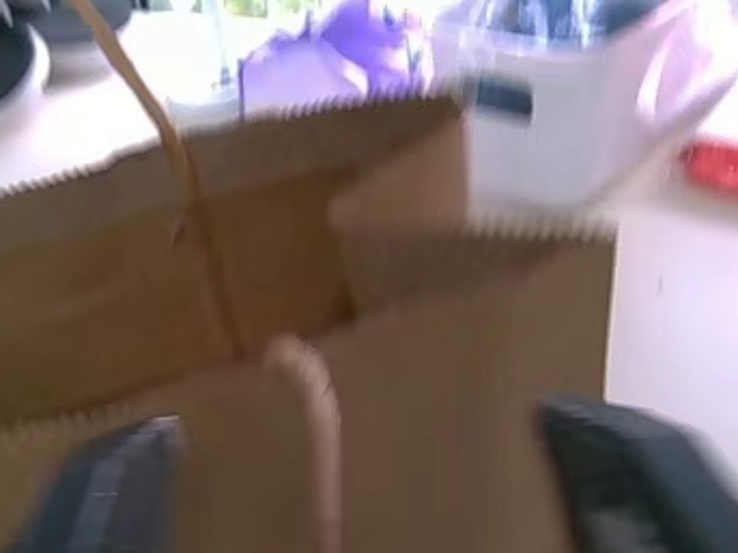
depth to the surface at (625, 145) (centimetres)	45.3
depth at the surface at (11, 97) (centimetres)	59.9
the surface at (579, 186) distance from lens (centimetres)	44.4
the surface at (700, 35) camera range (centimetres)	47.3
